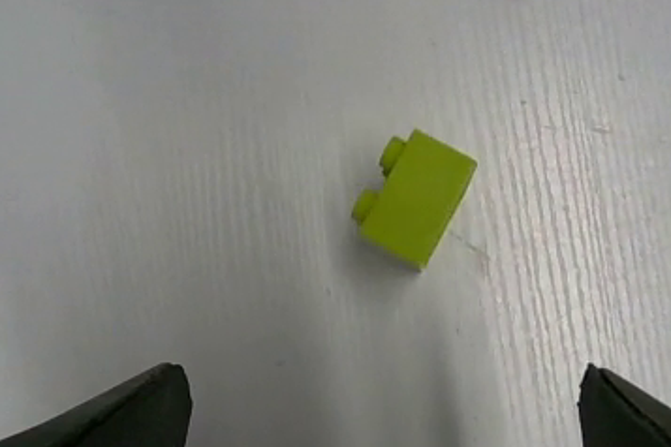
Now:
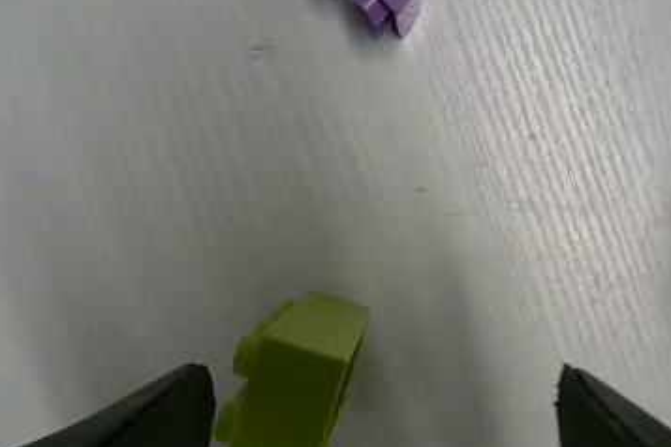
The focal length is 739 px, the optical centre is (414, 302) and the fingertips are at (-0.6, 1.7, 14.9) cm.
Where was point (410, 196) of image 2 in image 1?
[514, 105]
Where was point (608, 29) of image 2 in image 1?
out of view
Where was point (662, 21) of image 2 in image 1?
out of view
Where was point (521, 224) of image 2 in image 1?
[600, 145]
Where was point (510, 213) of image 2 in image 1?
[592, 134]
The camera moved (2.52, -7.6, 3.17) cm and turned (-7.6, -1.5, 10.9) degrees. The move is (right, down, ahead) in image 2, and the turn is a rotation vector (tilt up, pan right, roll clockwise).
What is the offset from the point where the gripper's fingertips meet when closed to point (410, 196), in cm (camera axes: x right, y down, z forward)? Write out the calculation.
Match in image 1: (514, 105)
Lens distortion: small
Corrected for the turn = (514, 105) rotated by (7.6, 1.5, -10.9) degrees = (488, -23)
Disparity in y = -23 - 196 = -219 px
Pixels from centre = -23 - 302 = -325 px
Depth = (focal length · move down - pixels from centre · move ahead) / disparity = (739 · (-7.6) - (-325) · 3.17) / (-219) = (-5616.4 - (-1030.25)) / (-219) = -4586.15 / (-219) = 20.9 cm
Right of the camera = (x - centre x) · depth / focal length = (410 - 414) · 20.9 / 739 = -0.1 cm
Down from the camera = (y - centre y) · depth / focal length = (196 - 302) · 20.9 / 739 = -3.0 cm
From the fingertips = (right, down, depth) - fingertips = (-0.1, -3.0, 20.9) - (-0.6, 1.7, 14.9) = (0.5, -4.7, 6.0) cm
Is that point where the fingertips would close? no
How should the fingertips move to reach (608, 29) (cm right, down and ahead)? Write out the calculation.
Match in image 1: out of view, so can't triangulate
Depth by eye ≈ 20.1 cm
Right of the camera = (x - centre x) · depth / focal length = (608 - 414) · 20.1 / 739 = 5.3 cm
Down from the camera = (y - centre y) · depth / focal length = (29 - 302) · 20.1 / 739 = -7.4 cm
From the fingertips = (right, down, depth) - fingertips = (5.3, -7.4, 20.1) - (-0.6, 1.7, 14.9) = (5.9, -9.1, 5.2) cm
Is that point where the fingertips would close? no
